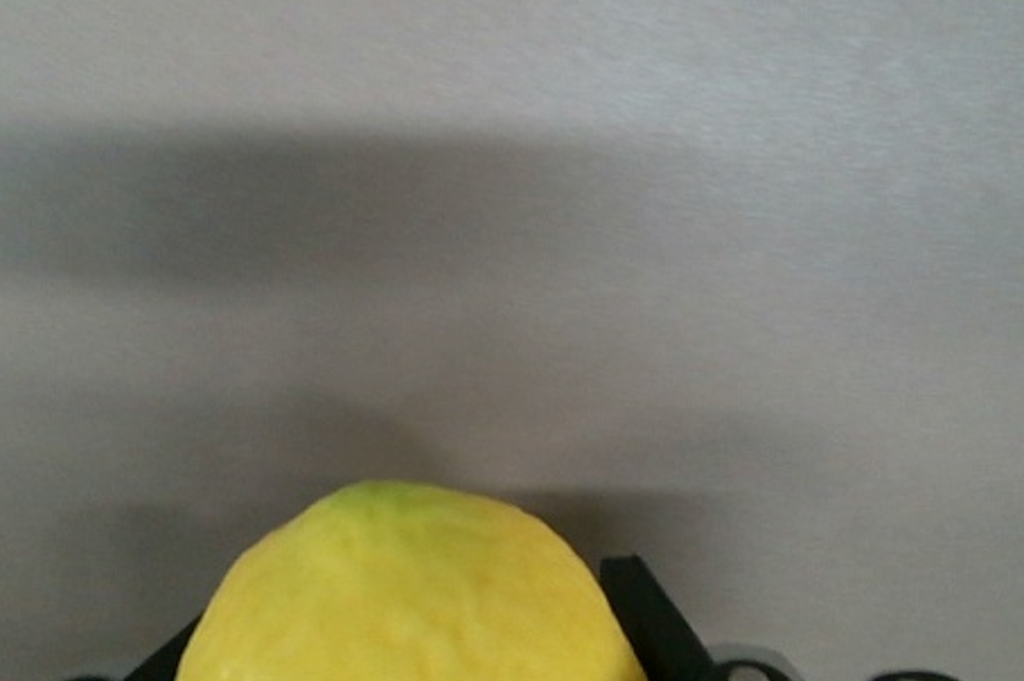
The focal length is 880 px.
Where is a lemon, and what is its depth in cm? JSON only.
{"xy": [409, 643], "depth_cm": 10.5}
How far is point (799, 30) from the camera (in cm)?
16.0
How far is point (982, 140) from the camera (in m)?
0.16
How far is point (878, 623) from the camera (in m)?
0.18
